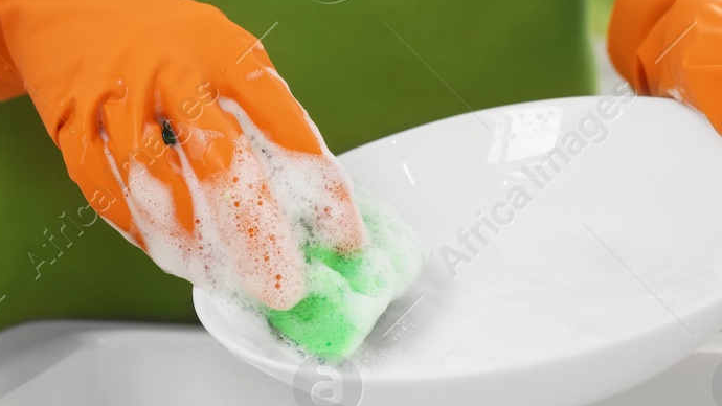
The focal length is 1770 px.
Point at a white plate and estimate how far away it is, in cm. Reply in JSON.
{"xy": [546, 262], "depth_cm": 70.1}
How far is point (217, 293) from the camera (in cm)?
64.4
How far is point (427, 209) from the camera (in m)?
0.751
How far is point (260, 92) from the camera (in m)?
0.631
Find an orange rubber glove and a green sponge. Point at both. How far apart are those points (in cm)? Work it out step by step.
Orange rubber glove: pixel (118, 97), depth: about 64.6 cm
Green sponge: pixel (351, 285), depth: about 63.9 cm
Offset across the image: about 10.8 cm
Depth offset = 64.6 - 63.9 = 0.7 cm
Distance = sqrt(offset across the image^2 + depth offset^2) = sqrt(10.8^2 + 0.7^2) = 10.8 cm
